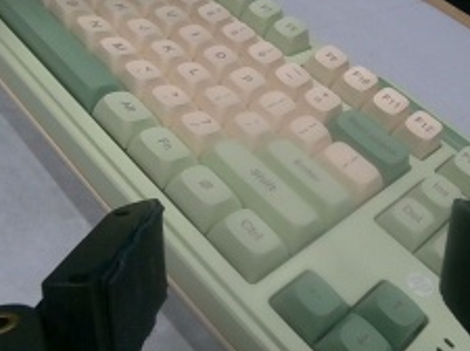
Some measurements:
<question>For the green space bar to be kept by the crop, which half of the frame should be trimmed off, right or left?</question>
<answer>right</answer>
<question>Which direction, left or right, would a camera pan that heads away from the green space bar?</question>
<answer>right</answer>
